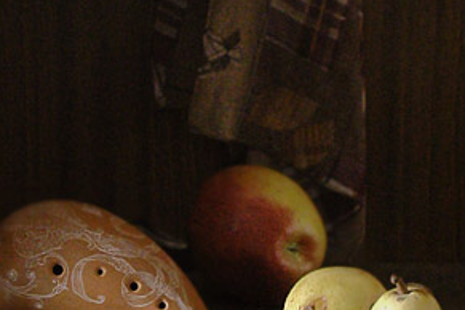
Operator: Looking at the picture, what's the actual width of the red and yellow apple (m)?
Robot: 0.085 meters.
